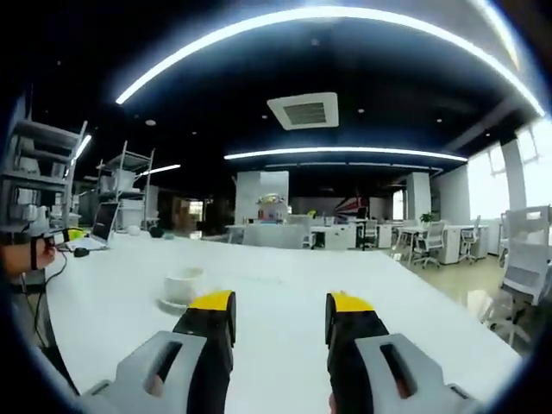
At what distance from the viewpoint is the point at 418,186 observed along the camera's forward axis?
4.719 m

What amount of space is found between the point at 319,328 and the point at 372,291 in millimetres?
240

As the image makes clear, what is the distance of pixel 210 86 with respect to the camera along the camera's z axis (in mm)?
2022

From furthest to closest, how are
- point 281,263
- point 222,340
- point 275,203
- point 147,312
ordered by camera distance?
point 275,203 → point 281,263 → point 147,312 → point 222,340

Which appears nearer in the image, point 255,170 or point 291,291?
point 291,291

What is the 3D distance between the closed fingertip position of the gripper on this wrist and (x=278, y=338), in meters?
0.212

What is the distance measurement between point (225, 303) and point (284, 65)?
2.408 meters

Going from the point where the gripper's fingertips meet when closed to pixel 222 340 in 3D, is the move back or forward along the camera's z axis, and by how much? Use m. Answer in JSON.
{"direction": "back", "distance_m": 0.069}

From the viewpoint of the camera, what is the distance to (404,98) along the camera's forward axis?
1.867 meters

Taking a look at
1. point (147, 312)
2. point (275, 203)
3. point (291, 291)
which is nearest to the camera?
point (147, 312)

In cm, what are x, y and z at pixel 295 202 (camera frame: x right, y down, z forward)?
(46.9, -18.5, 543.6)

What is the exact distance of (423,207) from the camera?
4.620m

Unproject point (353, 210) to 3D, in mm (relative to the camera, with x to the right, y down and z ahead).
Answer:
(2206, 73, 5172)

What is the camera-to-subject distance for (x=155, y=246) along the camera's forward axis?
927 mm

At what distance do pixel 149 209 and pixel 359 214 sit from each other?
18.448ft

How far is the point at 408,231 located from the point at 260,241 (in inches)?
138.40

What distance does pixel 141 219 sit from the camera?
2280mm

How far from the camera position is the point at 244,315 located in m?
0.332

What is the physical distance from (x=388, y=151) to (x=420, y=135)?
95.2 centimetres

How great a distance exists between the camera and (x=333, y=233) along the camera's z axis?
10.676 ft

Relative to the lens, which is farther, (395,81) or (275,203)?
(275,203)

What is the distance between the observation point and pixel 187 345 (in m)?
0.050

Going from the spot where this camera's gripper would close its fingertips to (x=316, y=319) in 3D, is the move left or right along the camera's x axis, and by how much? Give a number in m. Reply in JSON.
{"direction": "right", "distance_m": 0.065}

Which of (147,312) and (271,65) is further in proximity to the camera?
(271,65)

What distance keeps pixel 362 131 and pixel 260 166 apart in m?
3.298

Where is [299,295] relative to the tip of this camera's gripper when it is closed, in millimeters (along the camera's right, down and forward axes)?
(42, 178, 320)

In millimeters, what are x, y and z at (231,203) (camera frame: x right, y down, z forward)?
(-1466, -136, 5428)
